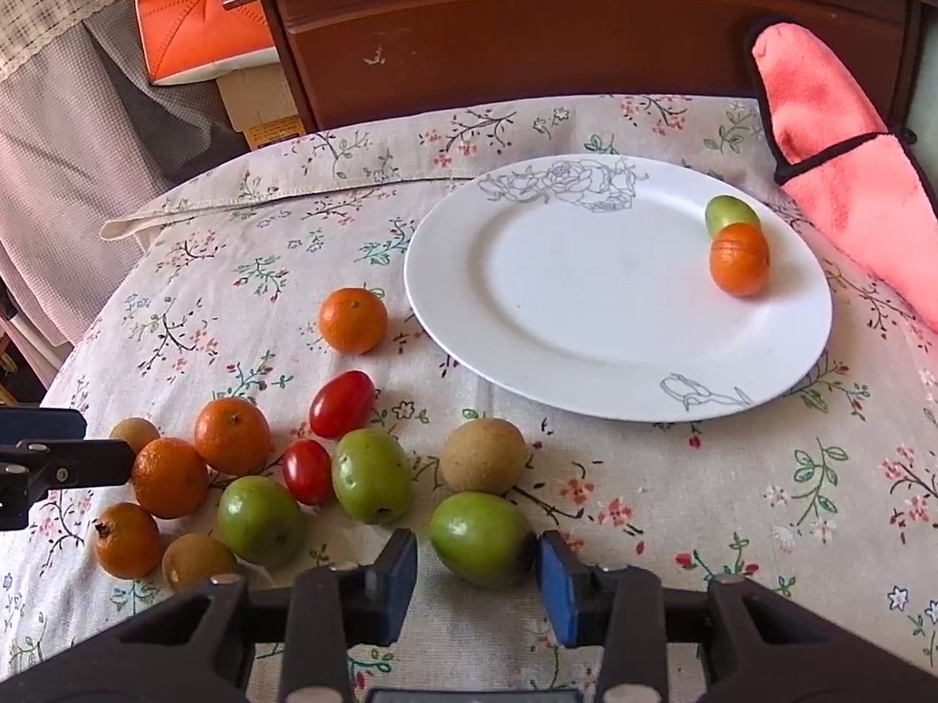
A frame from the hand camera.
The real-world width of the green fruit seen at x=372, y=483 is close to 28 millimeters.
The small orange seen at x=353, y=316 is approximately 31 millimeters in width.
Between the green fruit seen at x=372, y=483 and the pink mitt, the one more in the foreground is the green fruit.
The segment joining the small orange seen at x=353, y=316 and the pink mitt seen at x=851, y=175 has a length of 294 millimeters.
